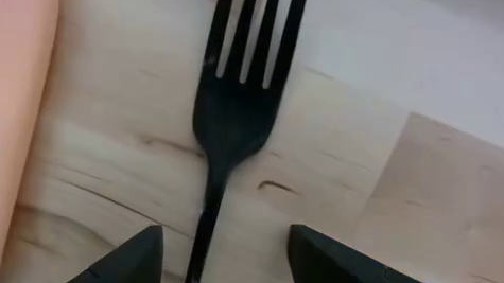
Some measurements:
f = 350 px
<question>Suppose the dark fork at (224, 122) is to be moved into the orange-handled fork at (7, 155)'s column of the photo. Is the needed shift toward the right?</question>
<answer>no</answer>
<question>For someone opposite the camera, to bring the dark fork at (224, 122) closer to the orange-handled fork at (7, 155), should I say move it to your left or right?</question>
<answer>right</answer>
